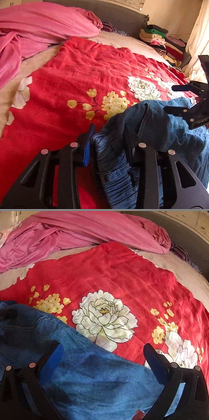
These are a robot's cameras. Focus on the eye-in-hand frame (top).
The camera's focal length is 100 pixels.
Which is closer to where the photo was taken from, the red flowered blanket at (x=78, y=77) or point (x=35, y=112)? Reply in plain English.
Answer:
Comparing how far the red flowered blanket at (x=78, y=77) and point (x=35, y=112) are from the camera, the nearer is point (x=35, y=112).
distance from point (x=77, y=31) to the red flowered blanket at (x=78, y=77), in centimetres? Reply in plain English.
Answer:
Going straight from point (x=77, y=31) to the red flowered blanket at (x=78, y=77) covers 44.9 cm.
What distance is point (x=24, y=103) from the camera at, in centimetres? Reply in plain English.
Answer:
In this image, the depth of point (x=24, y=103) is roughly 13.7 cm.
